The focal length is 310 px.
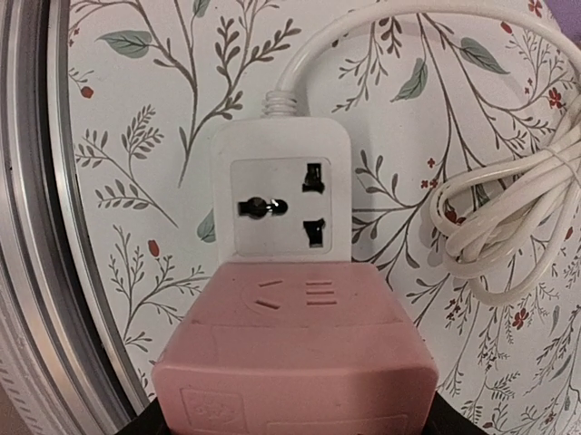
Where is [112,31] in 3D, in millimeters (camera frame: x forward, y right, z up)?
(118, -90, 93)

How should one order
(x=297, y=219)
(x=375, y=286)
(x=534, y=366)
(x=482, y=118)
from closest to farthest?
(x=375, y=286) → (x=297, y=219) → (x=482, y=118) → (x=534, y=366)

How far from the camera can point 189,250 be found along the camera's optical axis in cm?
14.0

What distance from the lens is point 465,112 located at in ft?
0.419

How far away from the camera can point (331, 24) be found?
0.389 feet

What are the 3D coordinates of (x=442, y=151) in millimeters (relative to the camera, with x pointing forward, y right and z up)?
(132, 71, 30)

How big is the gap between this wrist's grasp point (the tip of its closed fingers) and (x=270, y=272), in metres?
0.036

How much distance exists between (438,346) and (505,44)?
17.1 cm

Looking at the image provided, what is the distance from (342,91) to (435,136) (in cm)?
4.8

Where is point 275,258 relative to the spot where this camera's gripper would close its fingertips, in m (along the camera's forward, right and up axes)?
(0.016, -0.007, 0.037)

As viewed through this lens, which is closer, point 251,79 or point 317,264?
point 317,264

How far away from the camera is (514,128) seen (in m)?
0.129

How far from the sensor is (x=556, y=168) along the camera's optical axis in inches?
4.22

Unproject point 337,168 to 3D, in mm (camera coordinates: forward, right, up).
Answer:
(103, 15, 16)

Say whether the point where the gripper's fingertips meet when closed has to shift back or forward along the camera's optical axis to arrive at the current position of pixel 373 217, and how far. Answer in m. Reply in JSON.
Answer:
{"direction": "forward", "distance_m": 0.044}

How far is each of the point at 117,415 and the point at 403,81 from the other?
0.281 m

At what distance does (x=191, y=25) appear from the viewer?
0.392 ft

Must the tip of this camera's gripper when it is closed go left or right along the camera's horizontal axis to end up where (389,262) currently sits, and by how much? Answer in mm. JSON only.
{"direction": "right", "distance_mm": 45}

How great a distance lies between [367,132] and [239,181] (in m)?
0.062

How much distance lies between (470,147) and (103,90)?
0.595ft

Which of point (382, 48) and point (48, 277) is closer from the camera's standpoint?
point (382, 48)

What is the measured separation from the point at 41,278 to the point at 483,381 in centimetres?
29.1

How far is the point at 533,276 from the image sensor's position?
0.359ft

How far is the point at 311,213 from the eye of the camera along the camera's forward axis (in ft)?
0.348

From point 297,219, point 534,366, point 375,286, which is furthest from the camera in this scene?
point 534,366

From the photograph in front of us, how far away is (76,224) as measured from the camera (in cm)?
15.6

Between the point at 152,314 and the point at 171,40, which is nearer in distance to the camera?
the point at 171,40
